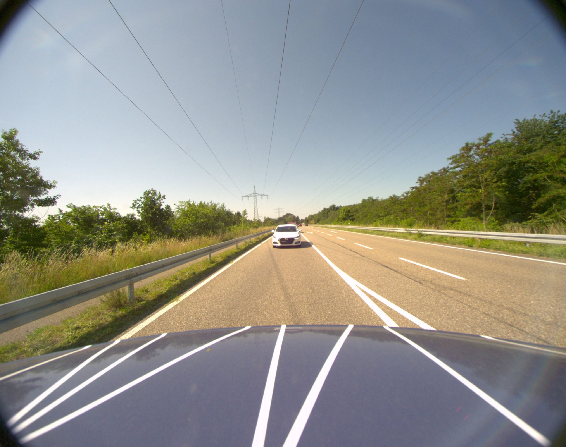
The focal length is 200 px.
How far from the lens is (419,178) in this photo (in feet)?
92.4

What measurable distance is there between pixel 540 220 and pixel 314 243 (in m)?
15.7

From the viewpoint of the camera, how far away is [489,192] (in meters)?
18.2

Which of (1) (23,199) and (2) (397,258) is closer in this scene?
(2) (397,258)

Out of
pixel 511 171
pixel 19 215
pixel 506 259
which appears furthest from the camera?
pixel 511 171

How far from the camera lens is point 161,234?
1563 cm

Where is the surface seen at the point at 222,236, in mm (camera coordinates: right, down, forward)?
(-6581, 1095, 21132)

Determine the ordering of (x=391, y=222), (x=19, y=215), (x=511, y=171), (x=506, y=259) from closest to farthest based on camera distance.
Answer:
(x=506, y=259) < (x=19, y=215) < (x=511, y=171) < (x=391, y=222)

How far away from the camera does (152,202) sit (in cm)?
1575

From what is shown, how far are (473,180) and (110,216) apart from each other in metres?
34.0

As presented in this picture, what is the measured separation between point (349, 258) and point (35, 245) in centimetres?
1927

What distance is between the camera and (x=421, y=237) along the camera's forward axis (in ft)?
44.8

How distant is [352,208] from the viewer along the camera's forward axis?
194ft

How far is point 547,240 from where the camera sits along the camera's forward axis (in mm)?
6982

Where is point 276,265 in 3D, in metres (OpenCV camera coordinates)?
(-0.31, 1.59, 7.95)

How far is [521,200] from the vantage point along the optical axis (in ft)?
65.5

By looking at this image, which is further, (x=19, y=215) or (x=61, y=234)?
(x=61, y=234)

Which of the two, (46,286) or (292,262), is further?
(292,262)

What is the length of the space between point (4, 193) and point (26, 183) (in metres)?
1.24

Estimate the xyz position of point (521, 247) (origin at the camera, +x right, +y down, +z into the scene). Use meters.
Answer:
(9.45, 0.86, 7.93)

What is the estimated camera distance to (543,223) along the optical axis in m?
14.3

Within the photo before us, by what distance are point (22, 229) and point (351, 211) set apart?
5944cm

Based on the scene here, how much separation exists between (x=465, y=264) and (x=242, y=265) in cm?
809
